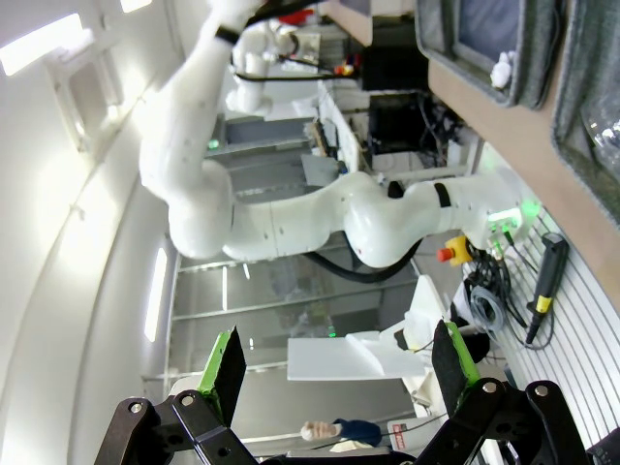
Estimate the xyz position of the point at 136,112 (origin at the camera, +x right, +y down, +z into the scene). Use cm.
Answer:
(-163.6, -124.3, 296.7)

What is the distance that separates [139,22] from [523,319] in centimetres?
404.6

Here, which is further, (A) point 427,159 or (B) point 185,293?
(B) point 185,293

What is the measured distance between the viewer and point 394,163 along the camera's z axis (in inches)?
113.75

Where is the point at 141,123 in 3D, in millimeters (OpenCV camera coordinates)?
(-1626, -1175, 3099)

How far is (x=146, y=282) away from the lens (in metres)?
2.96

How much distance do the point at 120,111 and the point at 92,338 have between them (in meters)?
1.90

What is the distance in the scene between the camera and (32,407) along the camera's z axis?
127.3cm

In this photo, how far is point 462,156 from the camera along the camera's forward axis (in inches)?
84.36

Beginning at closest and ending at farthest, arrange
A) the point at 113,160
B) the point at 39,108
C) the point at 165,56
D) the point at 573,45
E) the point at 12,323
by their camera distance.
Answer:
1. the point at 573,45
2. the point at 12,323
3. the point at 39,108
4. the point at 113,160
5. the point at 165,56

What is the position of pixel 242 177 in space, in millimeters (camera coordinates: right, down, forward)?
(-830, -835, 4442)

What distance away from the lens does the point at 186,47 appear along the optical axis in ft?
13.87

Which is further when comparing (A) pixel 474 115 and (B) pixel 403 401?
(B) pixel 403 401

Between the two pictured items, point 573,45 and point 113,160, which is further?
point 113,160

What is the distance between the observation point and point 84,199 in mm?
2054

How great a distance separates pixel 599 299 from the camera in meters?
0.47

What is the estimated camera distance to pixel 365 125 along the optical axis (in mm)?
2858

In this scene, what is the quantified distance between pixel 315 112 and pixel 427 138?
89.7 cm

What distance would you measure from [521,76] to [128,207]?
300.2 cm

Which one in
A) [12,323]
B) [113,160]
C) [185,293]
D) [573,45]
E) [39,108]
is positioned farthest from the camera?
[185,293]

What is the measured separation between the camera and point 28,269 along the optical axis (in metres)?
1.47

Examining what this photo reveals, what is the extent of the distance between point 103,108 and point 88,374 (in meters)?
1.97

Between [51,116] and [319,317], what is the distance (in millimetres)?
2638
